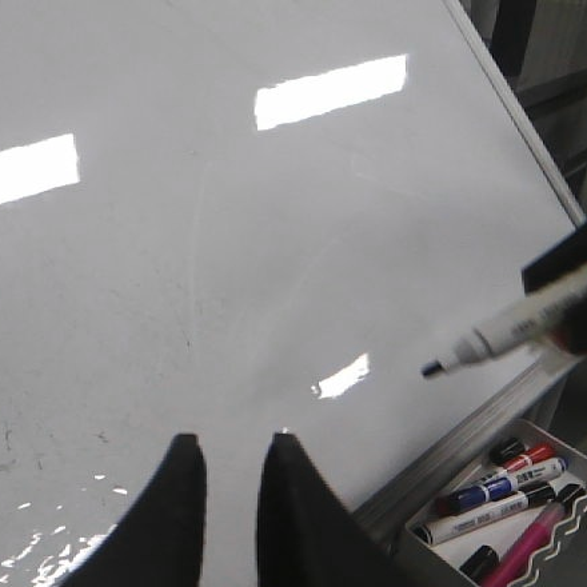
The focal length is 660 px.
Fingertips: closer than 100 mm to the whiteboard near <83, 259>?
no
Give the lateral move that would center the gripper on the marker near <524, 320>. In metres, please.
right 0.105 m
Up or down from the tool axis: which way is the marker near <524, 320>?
down
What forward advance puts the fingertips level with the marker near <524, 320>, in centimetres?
approx. 12.0 cm
